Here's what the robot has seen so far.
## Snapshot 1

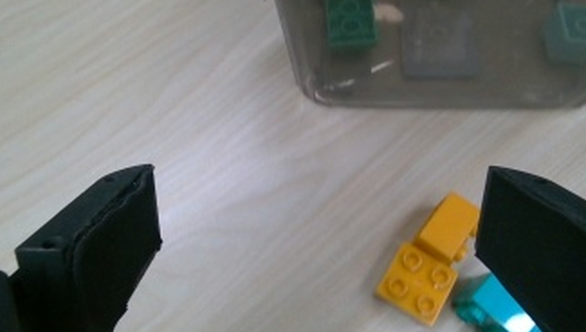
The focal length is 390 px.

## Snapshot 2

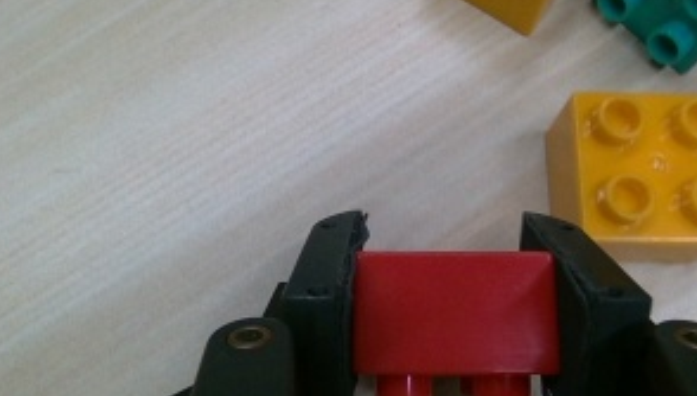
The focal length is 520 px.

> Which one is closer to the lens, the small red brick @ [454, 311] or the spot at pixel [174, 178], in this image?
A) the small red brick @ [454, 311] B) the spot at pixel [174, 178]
A)
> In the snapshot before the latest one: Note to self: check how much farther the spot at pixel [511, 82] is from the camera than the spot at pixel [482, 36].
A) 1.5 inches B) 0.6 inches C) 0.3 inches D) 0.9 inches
A)
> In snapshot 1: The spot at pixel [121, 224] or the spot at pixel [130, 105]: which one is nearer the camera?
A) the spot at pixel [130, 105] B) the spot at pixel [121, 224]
B)
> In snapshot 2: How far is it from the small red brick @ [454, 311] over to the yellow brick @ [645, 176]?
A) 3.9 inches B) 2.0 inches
B)
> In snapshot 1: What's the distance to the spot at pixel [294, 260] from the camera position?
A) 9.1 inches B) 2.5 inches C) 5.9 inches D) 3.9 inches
A)
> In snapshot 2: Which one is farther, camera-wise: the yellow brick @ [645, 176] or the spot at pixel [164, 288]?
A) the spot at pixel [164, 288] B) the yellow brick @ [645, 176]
A)
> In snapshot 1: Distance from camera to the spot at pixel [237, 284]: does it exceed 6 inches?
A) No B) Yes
B)
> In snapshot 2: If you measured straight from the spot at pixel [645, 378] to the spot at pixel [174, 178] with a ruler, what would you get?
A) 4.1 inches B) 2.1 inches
A)
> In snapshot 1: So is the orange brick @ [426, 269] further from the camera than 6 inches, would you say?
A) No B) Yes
B)
